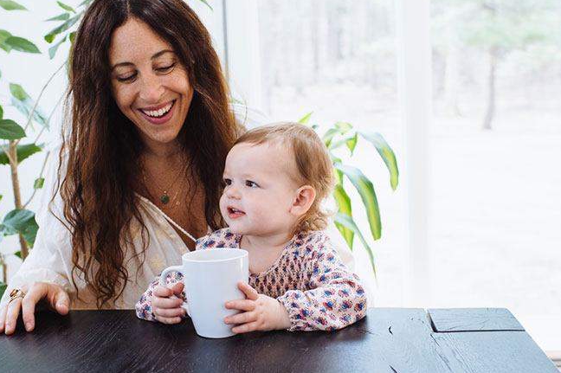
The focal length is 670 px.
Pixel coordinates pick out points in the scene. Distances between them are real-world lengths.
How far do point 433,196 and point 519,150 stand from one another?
39 cm

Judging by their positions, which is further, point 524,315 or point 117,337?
point 524,315

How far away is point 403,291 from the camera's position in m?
2.51

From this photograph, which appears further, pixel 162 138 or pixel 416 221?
pixel 416 221

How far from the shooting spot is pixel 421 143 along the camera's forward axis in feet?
7.87

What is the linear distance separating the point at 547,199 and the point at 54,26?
1.96m

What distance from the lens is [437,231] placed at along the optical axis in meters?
2.54

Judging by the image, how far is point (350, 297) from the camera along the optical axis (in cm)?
99

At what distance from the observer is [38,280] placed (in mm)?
1313

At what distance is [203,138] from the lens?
1.54 m

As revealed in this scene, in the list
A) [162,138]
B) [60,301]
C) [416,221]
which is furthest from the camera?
[416,221]

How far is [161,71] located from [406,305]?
1.46 metres

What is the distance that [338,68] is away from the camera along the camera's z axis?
2.53 m

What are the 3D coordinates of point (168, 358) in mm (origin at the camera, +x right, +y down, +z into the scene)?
(-146, 224, 867)

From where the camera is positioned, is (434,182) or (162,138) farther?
(434,182)

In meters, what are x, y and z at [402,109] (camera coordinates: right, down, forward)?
(0.44, -0.28, 2.42)

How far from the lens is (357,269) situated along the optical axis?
7.65ft

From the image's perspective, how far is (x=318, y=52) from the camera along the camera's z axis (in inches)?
99.5

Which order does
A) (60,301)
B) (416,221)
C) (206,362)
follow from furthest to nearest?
(416,221), (60,301), (206,362)

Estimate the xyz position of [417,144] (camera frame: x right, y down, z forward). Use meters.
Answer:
(0.49, -0.15, 2.40)

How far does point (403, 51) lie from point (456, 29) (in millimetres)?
243

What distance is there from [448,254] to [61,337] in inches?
73.5

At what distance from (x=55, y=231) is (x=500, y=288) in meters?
1.81
